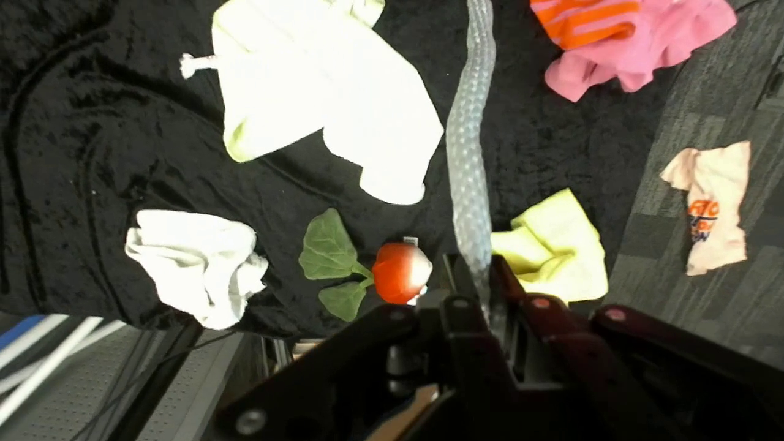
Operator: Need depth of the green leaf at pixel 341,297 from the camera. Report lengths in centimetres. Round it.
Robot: 67 centimetres.
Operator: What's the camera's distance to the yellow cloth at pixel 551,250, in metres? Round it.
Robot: 0.57 metres.
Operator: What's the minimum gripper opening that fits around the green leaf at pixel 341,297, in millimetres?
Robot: 59 millimetres.
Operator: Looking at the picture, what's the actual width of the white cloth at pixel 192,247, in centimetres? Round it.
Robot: 19 centimetres.
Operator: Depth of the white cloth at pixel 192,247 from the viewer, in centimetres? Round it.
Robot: 62 centimetres.
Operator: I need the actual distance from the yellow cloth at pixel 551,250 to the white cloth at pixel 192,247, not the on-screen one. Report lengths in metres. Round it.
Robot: 0.48 metres.
